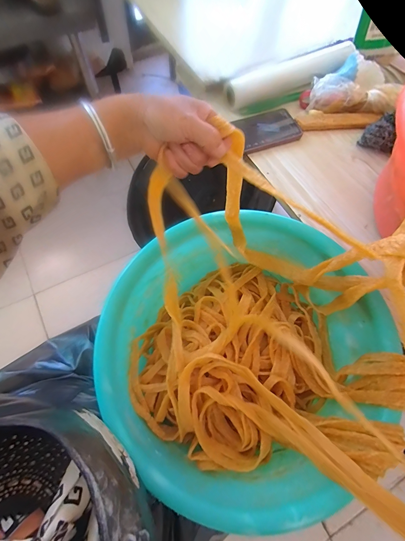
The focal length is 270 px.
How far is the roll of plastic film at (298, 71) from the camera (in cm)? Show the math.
Opposite edges: (225, 93), (355, 50)
Actual span ≈ 27.4 cm
Apparent span = √((355 - 225)² + (93 - 50)²) = 137 px
Depth = focal length × actual span / apparent span = 270 × 27.4 / 137 = 54.0 cm
